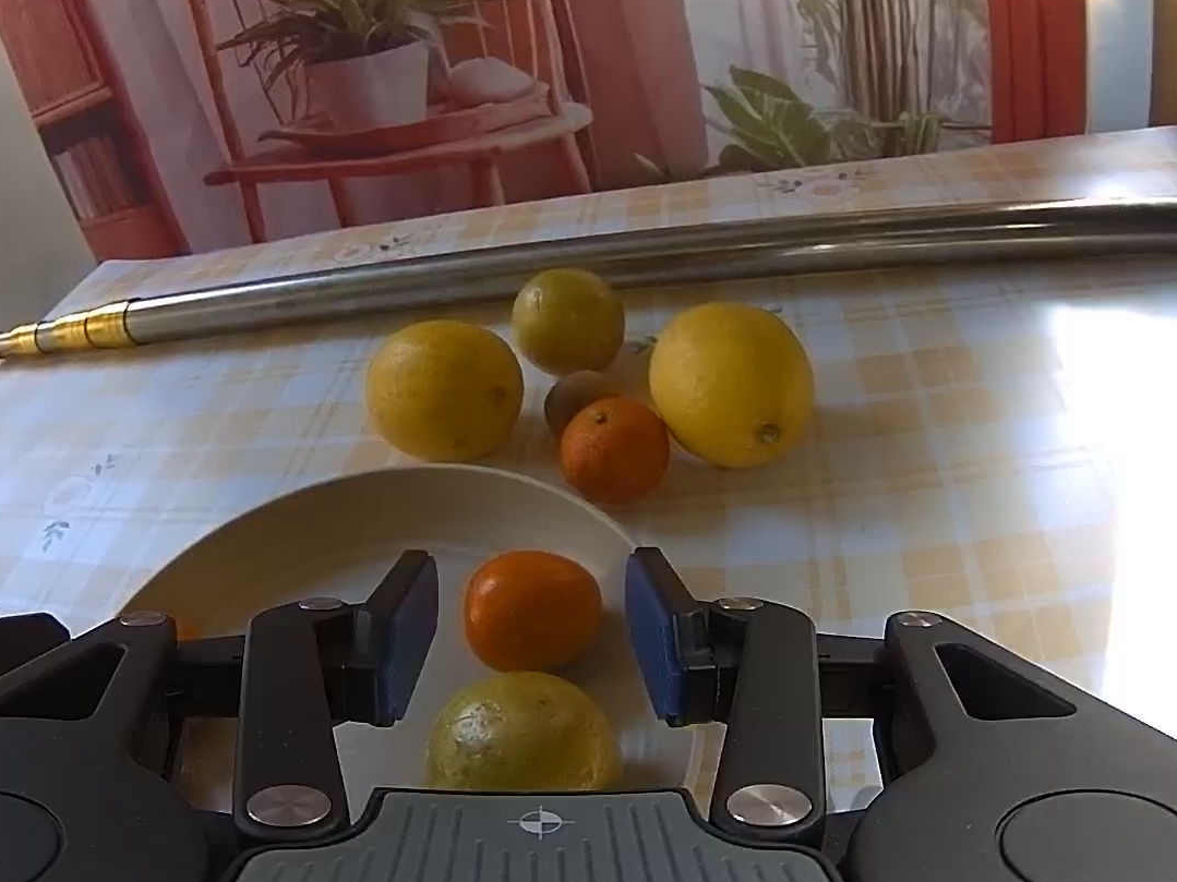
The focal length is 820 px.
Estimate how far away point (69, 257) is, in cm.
120.9
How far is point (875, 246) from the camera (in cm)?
34.9
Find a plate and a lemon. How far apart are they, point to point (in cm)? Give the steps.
Plate: pixel (328, 536), depth ≈ 27.8 cm
Lemon: pixel (729, 374), depth ≈ 25.6 cm
Offset in the image plane ≈ 14.6 cm
Depth offset = 27.8 − 25.6 = 2.2 cm
Distance = √(offset in the image plane² + depth offset²) = √(14.6² + 2.2²) = 14.8 cm
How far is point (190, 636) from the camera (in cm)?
25.4
